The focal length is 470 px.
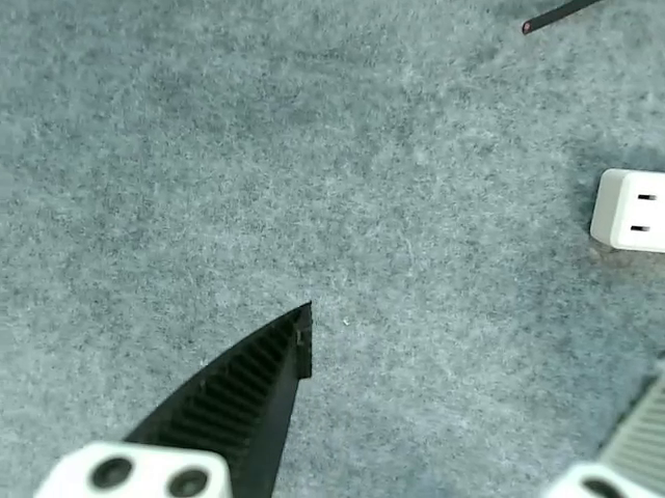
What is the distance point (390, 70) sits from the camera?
0.651 ft

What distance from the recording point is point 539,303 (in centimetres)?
20.5

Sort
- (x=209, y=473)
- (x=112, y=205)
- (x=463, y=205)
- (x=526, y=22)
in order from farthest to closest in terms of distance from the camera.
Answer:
(x=112, y=205)
(x=463, y=205)
(x=526, y=22)
(x=209, y=473)

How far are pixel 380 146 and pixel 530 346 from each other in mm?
110

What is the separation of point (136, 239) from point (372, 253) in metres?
0.113

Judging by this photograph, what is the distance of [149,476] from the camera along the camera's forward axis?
2.75 inches

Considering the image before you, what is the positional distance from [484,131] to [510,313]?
0.080 meters

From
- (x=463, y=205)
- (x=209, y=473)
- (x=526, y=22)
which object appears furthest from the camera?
(x=463, y=205)

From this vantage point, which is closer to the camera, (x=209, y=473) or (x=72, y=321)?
(x=209, y=473)

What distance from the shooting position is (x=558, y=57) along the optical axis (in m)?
0.189

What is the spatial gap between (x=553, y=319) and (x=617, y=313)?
26 millimetres

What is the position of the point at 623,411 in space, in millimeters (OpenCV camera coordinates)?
(129, 72, 208)

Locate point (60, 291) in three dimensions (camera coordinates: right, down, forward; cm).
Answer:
(-13.5, 2.1, 23.5)

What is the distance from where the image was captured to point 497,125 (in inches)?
7.71

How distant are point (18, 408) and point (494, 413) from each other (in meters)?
0.244

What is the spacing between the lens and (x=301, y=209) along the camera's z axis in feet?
0.698

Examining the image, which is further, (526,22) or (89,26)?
(89,26)

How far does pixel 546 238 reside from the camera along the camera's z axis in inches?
7.89

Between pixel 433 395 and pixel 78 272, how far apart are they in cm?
18.2

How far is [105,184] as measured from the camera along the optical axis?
223 mm

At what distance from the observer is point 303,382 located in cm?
22.5

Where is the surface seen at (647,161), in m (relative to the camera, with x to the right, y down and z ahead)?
(0.128, -0.036, 0.191)

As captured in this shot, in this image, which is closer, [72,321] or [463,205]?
[463,205]
